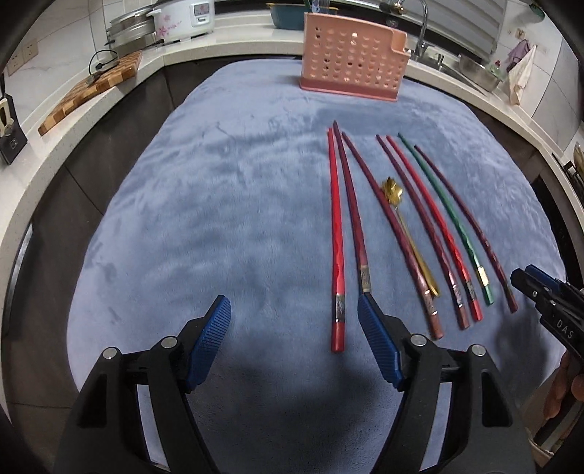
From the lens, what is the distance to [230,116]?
265mm

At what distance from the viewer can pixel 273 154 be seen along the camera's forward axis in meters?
0.221

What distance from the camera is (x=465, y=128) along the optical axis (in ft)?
1.020

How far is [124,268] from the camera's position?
14.5cm

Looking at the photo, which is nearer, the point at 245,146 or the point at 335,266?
the point at 335,266

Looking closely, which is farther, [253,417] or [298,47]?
[298,47]

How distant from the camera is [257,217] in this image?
17.8 cm

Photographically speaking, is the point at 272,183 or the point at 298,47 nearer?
the point at 272,183

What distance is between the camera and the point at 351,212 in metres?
0.188

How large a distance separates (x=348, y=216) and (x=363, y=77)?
287 millimetres

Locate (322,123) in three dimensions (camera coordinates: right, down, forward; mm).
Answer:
(39, -146, 261)

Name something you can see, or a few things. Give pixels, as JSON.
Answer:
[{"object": "checkered cutting board", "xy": [91, 91]}, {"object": "pale counter", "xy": [73, 120]}, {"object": "white rice cooker", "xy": [181, 16]}]

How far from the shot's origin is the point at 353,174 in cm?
21.4

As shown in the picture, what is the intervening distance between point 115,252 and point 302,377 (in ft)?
0.588

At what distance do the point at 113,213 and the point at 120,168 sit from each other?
35.5 centimetres

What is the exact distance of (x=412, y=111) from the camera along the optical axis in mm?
316

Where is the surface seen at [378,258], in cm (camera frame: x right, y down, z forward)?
(6.8, 1.7, 16.8)

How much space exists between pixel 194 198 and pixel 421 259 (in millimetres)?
203
